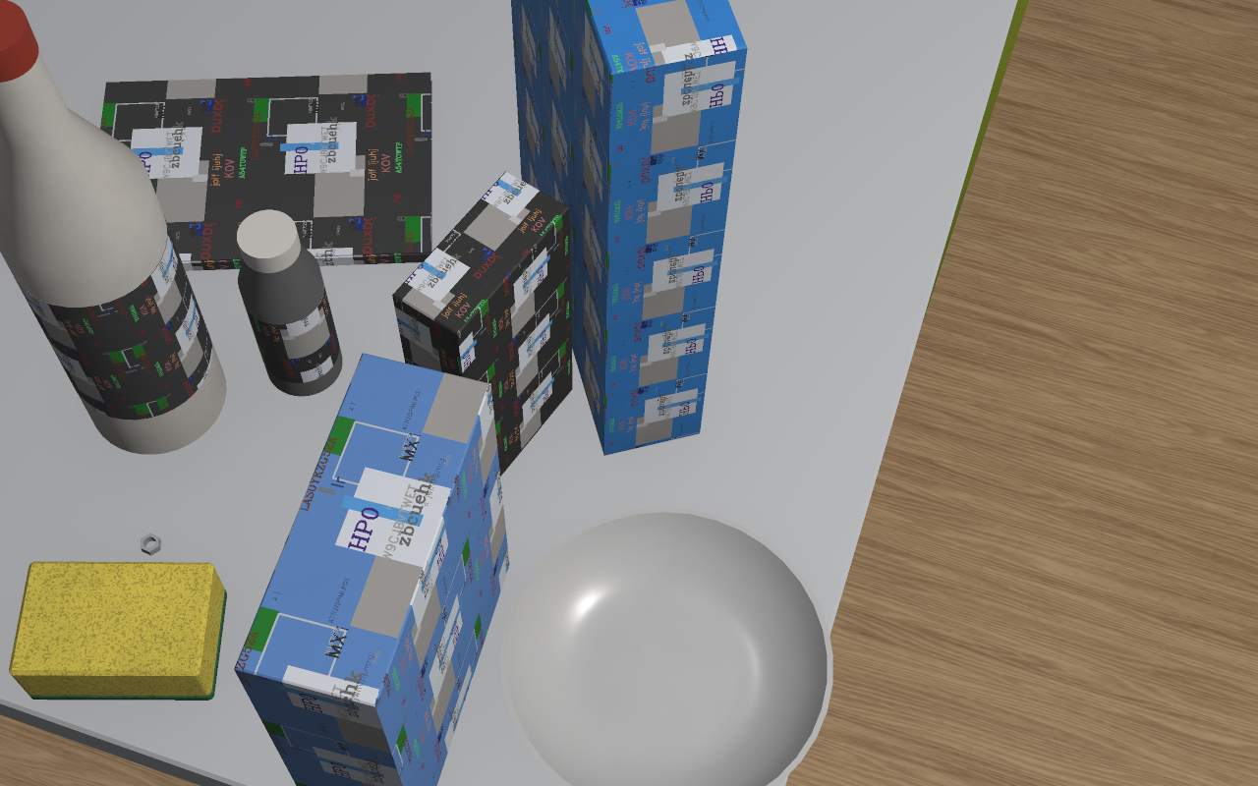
The book at (286,161) sits 99.7 cm from the camera.
The box at (635,191) sits 70.5 cm from the camera.
The point at (782,632) sits 84.8 cm from the camera.
The nut at (146,540) sits 87.8 cm from the camera.
The point at (324,132) sits 100.9 cm from the camera.
The sponge at (120,631) sits 81.4 cm from the camera.
